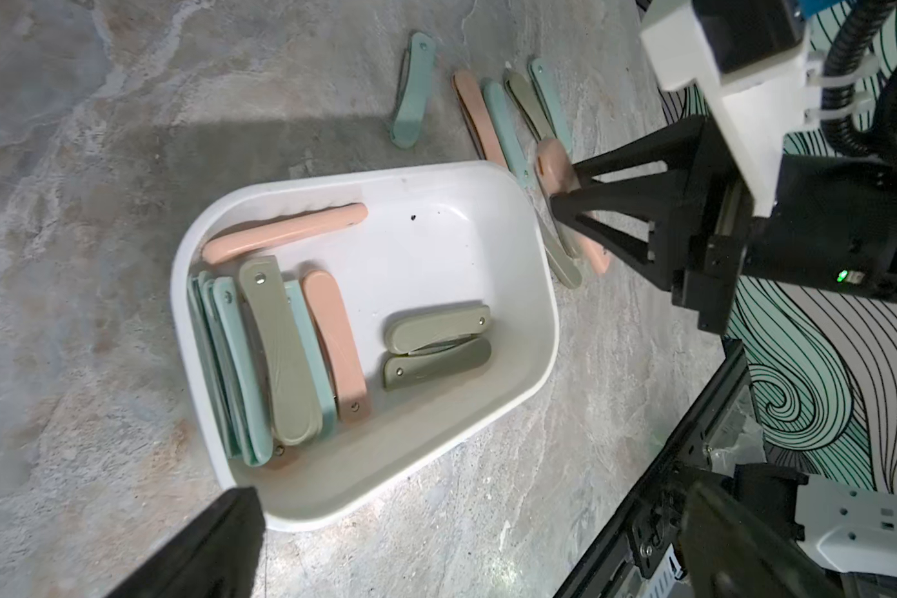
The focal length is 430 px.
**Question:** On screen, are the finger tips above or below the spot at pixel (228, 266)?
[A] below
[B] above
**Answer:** A

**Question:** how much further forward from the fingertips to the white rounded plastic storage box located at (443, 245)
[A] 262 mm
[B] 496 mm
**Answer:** A

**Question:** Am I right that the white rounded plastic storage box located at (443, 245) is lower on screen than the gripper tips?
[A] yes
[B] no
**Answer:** B

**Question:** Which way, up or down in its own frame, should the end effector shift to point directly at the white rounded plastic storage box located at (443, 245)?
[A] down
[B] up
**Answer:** A

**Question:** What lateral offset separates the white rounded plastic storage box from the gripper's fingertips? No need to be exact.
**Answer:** left: 19 mm

